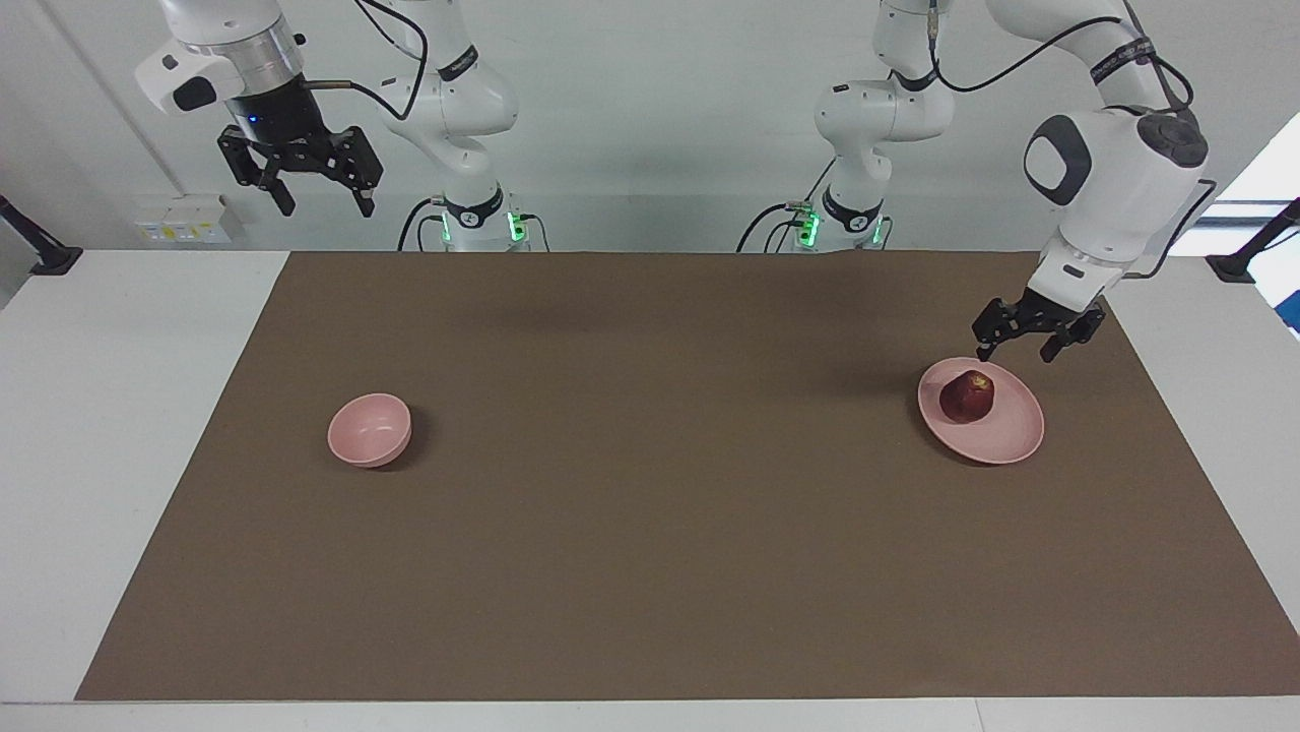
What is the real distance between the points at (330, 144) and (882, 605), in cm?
87.0
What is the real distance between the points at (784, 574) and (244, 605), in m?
0.733
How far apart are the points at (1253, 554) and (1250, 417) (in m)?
0.266
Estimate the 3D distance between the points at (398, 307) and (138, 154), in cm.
123.1
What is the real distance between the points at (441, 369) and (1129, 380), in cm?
118.6
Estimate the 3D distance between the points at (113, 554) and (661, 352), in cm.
85.5
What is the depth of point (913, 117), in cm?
111.3
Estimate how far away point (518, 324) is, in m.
1.133
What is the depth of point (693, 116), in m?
1.707
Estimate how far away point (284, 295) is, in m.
1.167
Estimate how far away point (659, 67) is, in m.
1.600
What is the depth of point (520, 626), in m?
0.825
